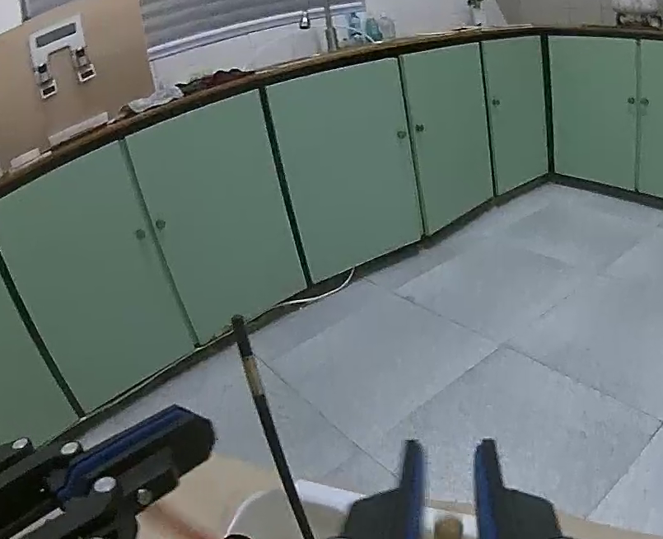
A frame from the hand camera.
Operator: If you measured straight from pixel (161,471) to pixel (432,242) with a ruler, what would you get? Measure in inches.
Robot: They're about 73.4 in apart.
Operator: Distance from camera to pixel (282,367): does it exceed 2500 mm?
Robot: No
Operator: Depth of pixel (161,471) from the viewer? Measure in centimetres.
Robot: 14.3 cm or so.
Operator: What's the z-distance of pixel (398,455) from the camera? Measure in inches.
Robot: It's 41.7 in away.
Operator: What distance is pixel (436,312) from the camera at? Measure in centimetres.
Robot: The depth is 151.2 cm.
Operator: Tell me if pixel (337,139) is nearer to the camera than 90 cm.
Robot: No
